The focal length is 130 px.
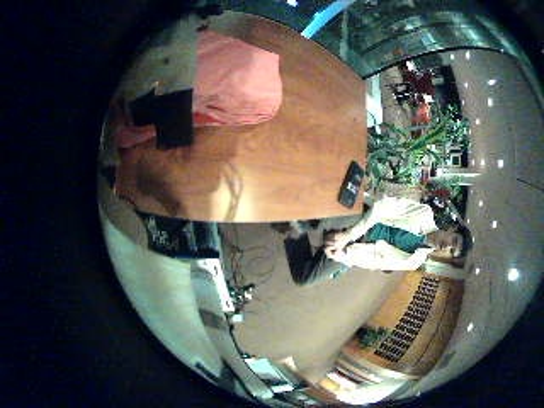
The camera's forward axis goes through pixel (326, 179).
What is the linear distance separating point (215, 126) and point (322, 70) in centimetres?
37.7

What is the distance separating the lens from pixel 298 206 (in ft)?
1.02

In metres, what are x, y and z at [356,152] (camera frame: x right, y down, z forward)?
(0.110, -0.102, 0.460)

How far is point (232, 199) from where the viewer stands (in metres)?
0.21

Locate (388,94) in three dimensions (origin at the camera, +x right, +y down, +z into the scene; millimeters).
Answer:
(1487, -2048, 2513)

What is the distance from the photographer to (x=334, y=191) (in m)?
0.39

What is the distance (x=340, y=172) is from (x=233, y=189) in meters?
0.30

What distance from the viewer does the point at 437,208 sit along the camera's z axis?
3790 mm

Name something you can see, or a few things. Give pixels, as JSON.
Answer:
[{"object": "garment", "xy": [232, 82]}]

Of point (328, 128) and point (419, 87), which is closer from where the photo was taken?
point (328, 128)

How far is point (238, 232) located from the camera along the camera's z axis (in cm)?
78.7

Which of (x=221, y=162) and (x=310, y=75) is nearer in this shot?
(x=221, y=162)

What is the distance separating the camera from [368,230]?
2.496 feet

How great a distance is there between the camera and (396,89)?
2898 millimetres

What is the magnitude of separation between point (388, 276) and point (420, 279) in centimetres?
213.4

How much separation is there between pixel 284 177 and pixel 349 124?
0.992 feet

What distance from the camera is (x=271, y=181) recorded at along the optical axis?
0.27 meters

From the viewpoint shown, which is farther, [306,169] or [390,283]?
[390,283]
